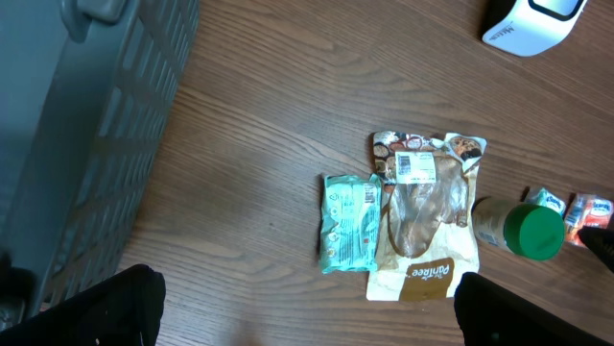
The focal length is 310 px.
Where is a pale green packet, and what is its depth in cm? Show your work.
Pixel: (352, 192)
Edges: (348, 270), (352, 176)
Size in pixels = √((352 - 348)² + (270 - 176)²) = 94 px
Physical size ≈ 11.4 cm
Distance = focal length · physical size / size in pixels = 310 · 11.4 / 94 = 37.6 cm
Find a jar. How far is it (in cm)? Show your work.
Pixel: (521, 227)
Edges: (512, 252), (522, 203)
Size in pixels = √((522 - 512)² + (252 - 203)²) = 50 px
Physical size ≈ 6.1 cm
Distance = focal length · physical size / size in pixels = 310 · 6.1 / 50 = 37.8 cm
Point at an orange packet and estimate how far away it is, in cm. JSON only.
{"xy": [589, 212], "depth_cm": 45.4}
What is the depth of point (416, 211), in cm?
39.4
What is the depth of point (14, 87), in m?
0.318
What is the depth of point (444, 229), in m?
0.406
